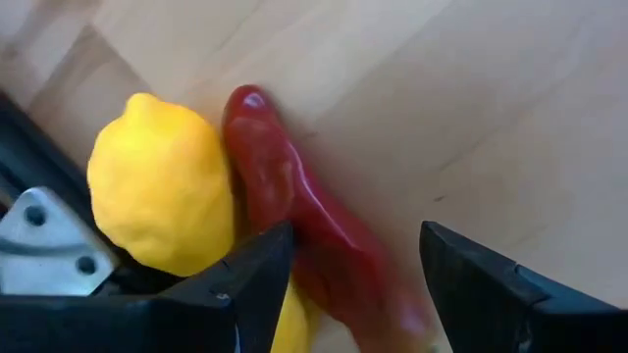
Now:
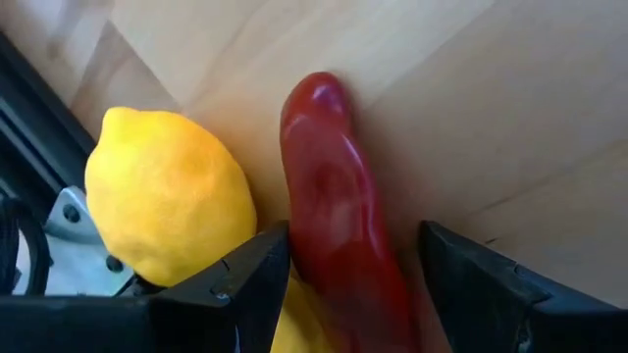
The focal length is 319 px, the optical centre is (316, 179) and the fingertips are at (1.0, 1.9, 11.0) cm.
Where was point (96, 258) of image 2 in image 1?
[61, 264]
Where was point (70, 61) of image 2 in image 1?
[33, 62]
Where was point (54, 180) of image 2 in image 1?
[9, 185]
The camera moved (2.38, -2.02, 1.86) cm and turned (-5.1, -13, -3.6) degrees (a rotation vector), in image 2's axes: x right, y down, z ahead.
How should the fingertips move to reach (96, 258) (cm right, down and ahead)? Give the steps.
Match in image 1: (61, 264)
Lens distortion: small
Corrected for the turn = (61, 264) rotated by (5.1, 13, 3.6) degrees = (163, 213)
Shift in x = 163 − 96 = 67 px
Pixels from centre = 163 − 316 = -153 px
Depth = (focal length × move right − pixels from centre × move ahead) ÷ shift = (319 × 2.38 − (-153) × 1.86) ÷ 67 = (759.22 − (-284.58)) ÷ 67 = 1043.8 ÷ 67 = 15.6 cm
Right of the camera = (x − centre x) × depth ÷ focal length = (96 − 316) × 15.6 ÷ 319 = -10.8 cm
Down from the camera = (y − centre y) × depth ÷ focal length = (258 − 179) × 15.6 ÷ 319 = 3.9 cm
From the fingertips = (right, down, depth) − fingertips = (-10.8, 3.9, 15.6) − (1.0, 1.9, 11.0) = (-11.8, 2.0, 4.6) cm
If I closed now, would that point be between the fingertips? no
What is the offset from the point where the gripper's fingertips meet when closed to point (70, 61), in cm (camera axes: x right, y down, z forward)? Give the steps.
Match in image 1: (33, 62)
Lens distortion: small
Corrected for the turn = (33, 62) rotated by (5.1, 13, 3.6) degrees = (142, 35)
Shift in x = 142 − 70 = 72 px
Pixels from centre = 142 − 316 = -174 px
Depth = (focal length × move right − pixels from centre × move ahead) ÷ shift = (319 × 2.38 − (-174) × 1.86) ÷ 72 = (759.22 − (-323.64)) ÷ 72 = 1082.86 ÷ 72 = 15.0 cm
Right of the camera ≈ -11.8 cm
Down from the camera ≈ -5.7 cm
From the fingertips = (right, down, depth) − fingertips = (-11.8, -5.7, 15.0) − (1.0, 1.9, 11.0) = (-12.8, -7.6, 4.0) cm
If I closed now, would that point be between the fingertips? no
